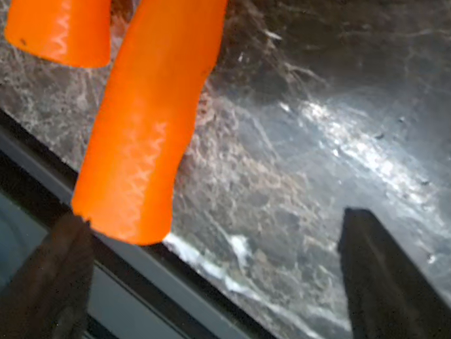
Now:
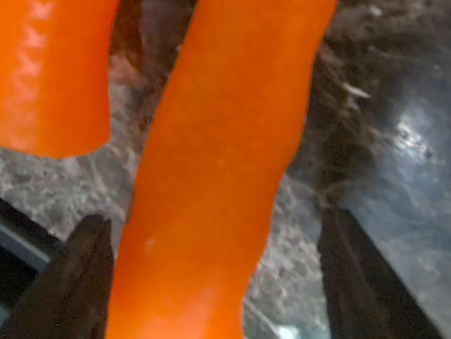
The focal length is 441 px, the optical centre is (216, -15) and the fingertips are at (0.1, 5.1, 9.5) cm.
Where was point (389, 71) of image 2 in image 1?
[293, 20]
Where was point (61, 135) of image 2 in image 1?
[80, 49]
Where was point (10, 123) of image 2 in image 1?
[48, 39]
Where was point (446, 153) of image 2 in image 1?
[333, 79]
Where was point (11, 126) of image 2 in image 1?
[49, 41]
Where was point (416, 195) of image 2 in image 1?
[318, 113]
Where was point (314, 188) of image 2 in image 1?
[250, 112]
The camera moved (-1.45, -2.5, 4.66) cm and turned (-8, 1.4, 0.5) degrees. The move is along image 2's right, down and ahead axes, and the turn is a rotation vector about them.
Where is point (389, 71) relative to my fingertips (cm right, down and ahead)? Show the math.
In image 1: (293, 20)
Lens distortion: small
With the camera's turn undone = (293, 20) rotated by (8, -1.4, -0.5) degrees = (282, -42)
Disparity in y = -42 - 71 = -113 px
Pixels from centre = -42 - (-15) = -27 px
Depth = (focal length * move down - pixels from centre * move ahead) / disparity = (441 * (-2.5) - (-27) * 4.66) / (-113) = (-1102.5 - (-125.82)) / (-113) = -976.68 / (-113) = 8.6 cm
Right of the camera = (x - centre x) * depth / focal length = (389 - 216) * 8.6 / 441 = 3.4 cm
Down from the camera = (y - centre y) * depth / focal length = (71 - (-15)) * 8.6 / 441 = 1.7 cm
From the fingertips = (right, down, depth) - fingertips = (3.4, 1.7, 8.6) - (0.1, 5.1, 9.5) = (3.3, -3.4, -0.9) cm
Is that point where the fingertips would close? no
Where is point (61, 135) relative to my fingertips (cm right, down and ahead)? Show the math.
In image 1: (80, 49)
Lens distortion: small
With the camera's turn undone = (80, 49) rotated by (8, -1.4, -0.5) degrees = (70, -12)
Disparity in y = -12 - 135 = -147 px
Pixels from centre = -12 - (-15) = 3 px
Depth = (focal length * move down - pixels from centre * move ahead) / disparity = (441 * (-2.5) - 3 * 4.66) / (-147) = (-1102.5 - 13.98) / (-147) = -1116.48 / (-147) = 7.6 cm
Right of the camera ~ -2.7 cm
Down from the camera ~ 2.4 cm
From the fingertips = (right, down, depth) - fingertips = (-2.7, 2.4, 7.6) - (0.1, 5.1, 9.5) = (-2.8, -2.7, -1.9) cm
Is that point where the fingertips would close? no
